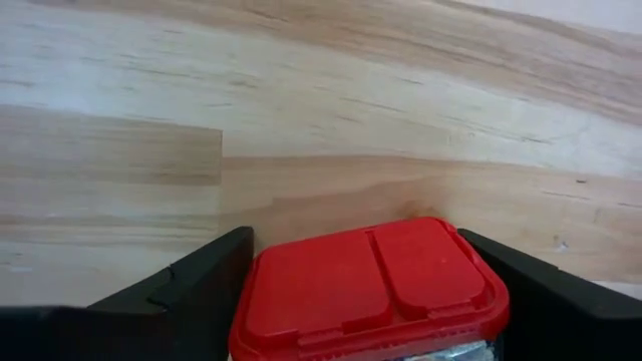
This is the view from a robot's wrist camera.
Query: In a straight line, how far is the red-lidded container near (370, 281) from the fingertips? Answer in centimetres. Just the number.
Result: 3.4
